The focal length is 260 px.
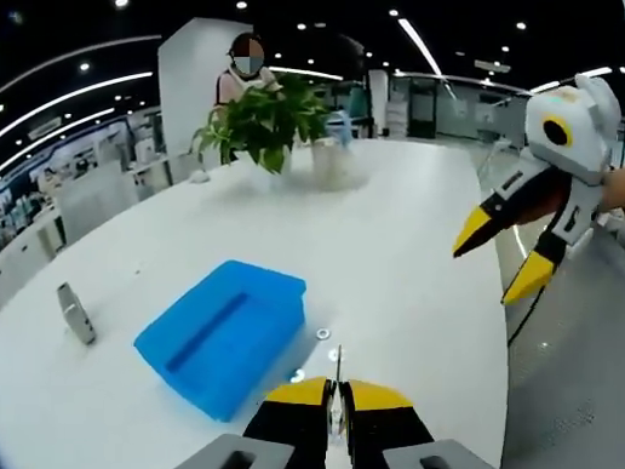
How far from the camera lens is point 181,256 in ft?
1.482

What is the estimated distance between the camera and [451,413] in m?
0.158

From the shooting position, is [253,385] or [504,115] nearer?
[253,385]

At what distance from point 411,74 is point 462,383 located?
19.945 ft

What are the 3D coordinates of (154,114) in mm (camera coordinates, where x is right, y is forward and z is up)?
(-2752, 3425, 2087)

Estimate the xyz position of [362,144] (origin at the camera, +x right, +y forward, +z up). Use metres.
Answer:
(0.277, 1.375, 0.515)

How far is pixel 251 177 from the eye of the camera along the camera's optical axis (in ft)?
2.947

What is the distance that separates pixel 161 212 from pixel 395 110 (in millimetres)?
5642

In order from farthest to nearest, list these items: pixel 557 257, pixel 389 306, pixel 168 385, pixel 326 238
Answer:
pixel 326 238 → pixel 389 306 → pixel 168 385 → pixel 557 257

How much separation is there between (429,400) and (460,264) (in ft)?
0.774

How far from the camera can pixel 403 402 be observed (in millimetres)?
74

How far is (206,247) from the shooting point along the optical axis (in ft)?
1.545

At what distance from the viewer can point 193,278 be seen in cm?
38.4

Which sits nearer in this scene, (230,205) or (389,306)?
(389,306)

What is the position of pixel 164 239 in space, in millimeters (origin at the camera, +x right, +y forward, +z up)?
(-351, 531, -5)

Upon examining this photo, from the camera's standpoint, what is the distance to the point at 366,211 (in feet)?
1.791

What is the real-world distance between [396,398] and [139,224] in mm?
796

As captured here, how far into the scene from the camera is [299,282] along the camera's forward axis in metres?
0.269

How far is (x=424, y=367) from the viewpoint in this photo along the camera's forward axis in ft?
0.684

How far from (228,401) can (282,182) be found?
68.9 centimetres

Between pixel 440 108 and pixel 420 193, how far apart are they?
17.997ft

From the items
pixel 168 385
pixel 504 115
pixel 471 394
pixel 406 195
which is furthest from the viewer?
pixel 504 115
